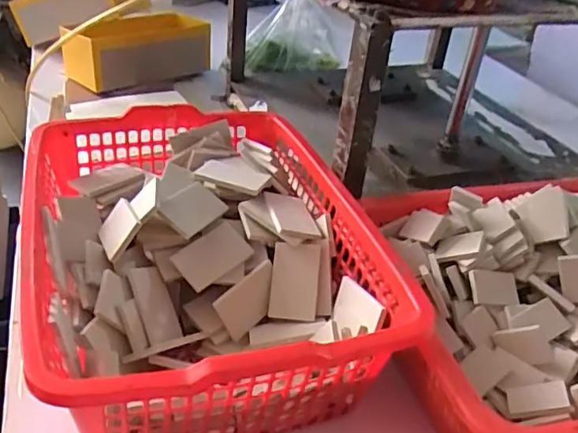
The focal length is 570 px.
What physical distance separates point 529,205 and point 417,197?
0.127 m

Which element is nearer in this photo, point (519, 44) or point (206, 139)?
point (206, 139)

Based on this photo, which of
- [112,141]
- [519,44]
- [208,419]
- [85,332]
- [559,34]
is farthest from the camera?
[519,44]

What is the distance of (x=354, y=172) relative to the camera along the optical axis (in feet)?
2.436

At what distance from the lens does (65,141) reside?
766 millimetres

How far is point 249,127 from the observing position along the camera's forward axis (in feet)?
2.788

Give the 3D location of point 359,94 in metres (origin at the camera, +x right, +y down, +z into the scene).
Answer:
(0.081, -0.142, 0.666)

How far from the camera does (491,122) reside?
43.39 inches

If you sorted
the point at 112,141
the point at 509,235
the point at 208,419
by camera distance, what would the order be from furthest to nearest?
the point at 112,141
the point at 509,235
the point at 208,419

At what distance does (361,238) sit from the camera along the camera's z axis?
0.632 m

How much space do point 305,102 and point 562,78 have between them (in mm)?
787

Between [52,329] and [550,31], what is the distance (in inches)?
51.96

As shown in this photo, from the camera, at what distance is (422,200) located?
2.395ft

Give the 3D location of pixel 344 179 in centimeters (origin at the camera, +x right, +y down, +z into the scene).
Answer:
(7.2, -4.9, 75.0)

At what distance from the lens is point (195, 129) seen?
802 mm

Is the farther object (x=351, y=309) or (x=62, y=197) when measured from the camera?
(x=62, y=197)

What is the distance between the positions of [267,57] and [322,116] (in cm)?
28.3

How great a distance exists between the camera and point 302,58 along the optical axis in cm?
125.2

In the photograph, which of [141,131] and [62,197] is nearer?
[62,197]

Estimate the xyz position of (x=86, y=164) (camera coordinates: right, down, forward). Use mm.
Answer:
(-287, -74, 781)

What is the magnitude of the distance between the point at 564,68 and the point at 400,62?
517 mm

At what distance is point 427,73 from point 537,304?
77.4cm

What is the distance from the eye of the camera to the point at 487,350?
621 mm
